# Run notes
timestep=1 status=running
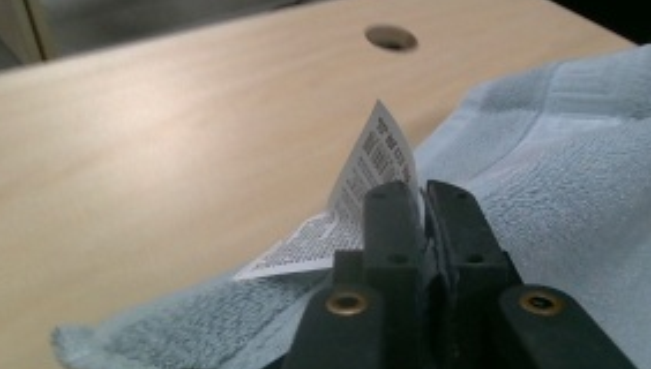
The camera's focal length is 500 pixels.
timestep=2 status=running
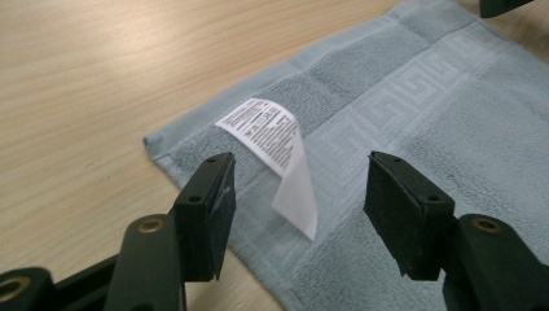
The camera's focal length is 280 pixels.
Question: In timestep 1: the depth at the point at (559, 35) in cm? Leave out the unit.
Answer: 50.8

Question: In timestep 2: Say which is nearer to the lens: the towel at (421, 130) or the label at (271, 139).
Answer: label

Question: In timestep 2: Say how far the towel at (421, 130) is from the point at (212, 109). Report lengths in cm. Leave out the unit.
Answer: 14.3

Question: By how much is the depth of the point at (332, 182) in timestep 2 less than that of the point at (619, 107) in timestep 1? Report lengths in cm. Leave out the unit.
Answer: 8.6

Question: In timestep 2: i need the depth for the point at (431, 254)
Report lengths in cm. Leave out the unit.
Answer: 7.3

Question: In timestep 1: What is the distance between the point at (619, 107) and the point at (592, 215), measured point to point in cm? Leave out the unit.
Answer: 9.5

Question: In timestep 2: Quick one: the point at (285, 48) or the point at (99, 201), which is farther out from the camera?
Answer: point at (285, 48)

